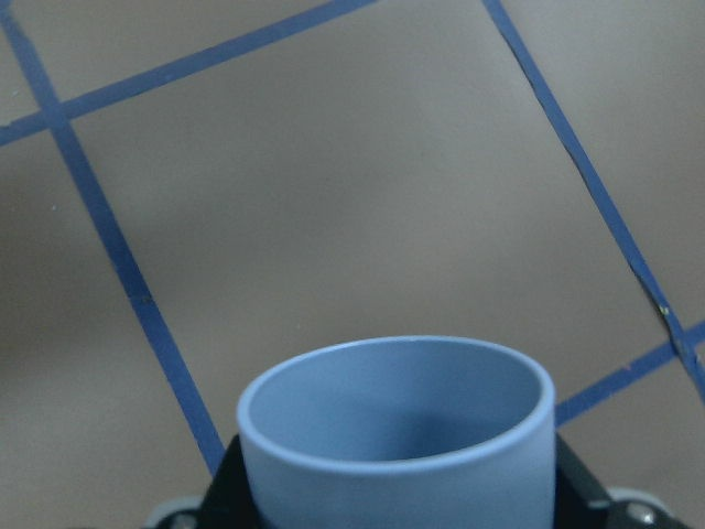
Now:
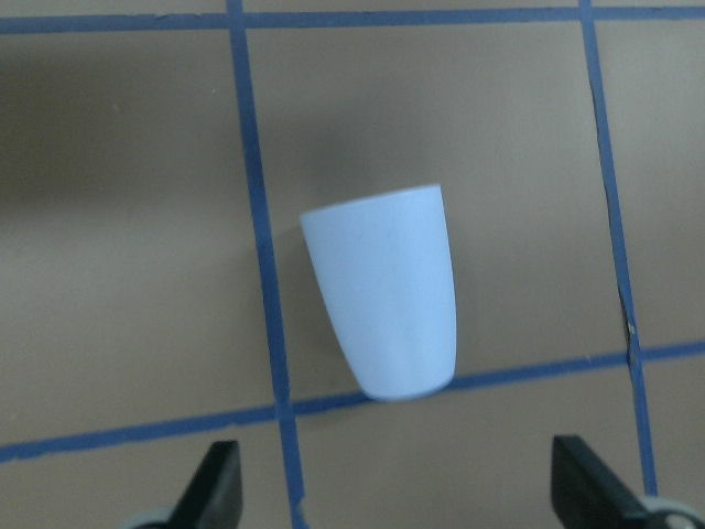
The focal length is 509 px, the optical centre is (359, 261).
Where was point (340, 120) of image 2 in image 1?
[226, 194]
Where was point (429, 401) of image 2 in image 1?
hidden
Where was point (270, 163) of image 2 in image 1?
[157, 275]
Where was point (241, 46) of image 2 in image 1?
[78, 151]
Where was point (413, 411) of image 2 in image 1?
hidden
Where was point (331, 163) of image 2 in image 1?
[231, 248]
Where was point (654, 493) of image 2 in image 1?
out of view
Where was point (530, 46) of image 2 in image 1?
[418, 32]
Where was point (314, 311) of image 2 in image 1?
hidden
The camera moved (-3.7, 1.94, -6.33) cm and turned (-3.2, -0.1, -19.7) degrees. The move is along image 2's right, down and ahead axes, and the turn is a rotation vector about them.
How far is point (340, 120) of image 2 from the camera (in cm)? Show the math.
Match in image 1: (226, 194)
Lens distortion: small
Without the rotation = (226, 194) rotated by (3.2, 0.1, 19.7) degrees = (261, 124)
Disparity in x = 261 - 340 = -79 px
Pixels from centre = 261 - 359 = -98 px
Depth = (focal length * move right - pixels from centre * move ahead) / disparity = (509 * (-3.7) - (-98) * (-6.33)) / (-79) = (-1883.3 - 620.34) / (-79) = -2503.64 / (-79) = 31.7 cm
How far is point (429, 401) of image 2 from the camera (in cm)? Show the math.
Match in image 1: hidden, so can't triangulate
Depth ≈ 31.8 cm
